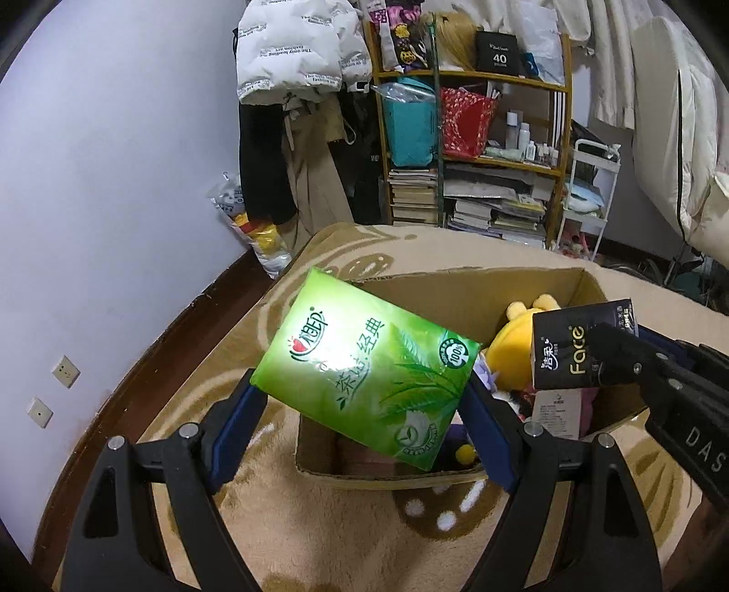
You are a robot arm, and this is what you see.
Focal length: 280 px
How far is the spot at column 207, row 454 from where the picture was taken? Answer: roughly 2.4 in
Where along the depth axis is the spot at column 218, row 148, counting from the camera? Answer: roughly 34.5 in
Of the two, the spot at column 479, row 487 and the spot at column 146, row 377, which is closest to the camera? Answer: the spot at column 479, row 487
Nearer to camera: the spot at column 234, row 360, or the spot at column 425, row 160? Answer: the spot at column 234, row 360
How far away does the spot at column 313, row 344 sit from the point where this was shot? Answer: roughly 3.7 in
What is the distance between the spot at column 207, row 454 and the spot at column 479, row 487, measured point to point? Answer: roughly 8.7 in
